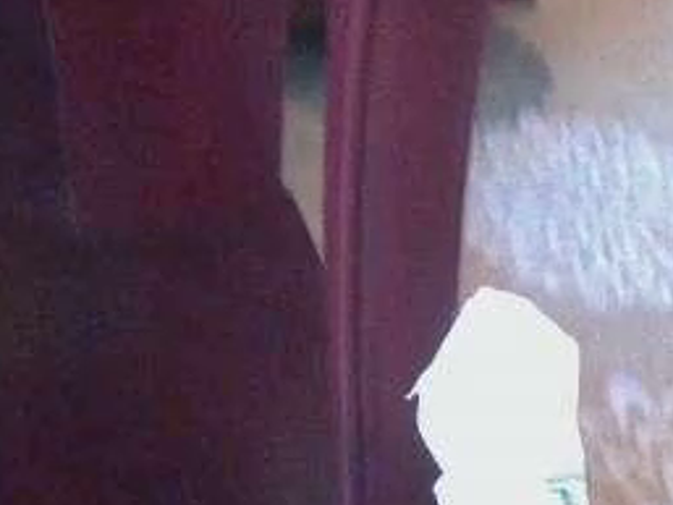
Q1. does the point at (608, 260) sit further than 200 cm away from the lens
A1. No

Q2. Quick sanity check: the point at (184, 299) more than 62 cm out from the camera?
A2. Yes

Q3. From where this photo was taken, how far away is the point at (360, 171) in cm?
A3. 50.3 cm

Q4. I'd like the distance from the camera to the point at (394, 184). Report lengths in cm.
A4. 50.9 cm

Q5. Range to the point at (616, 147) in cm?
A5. 120.3 cm

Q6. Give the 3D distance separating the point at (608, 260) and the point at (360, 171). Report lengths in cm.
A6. 59.9 cm

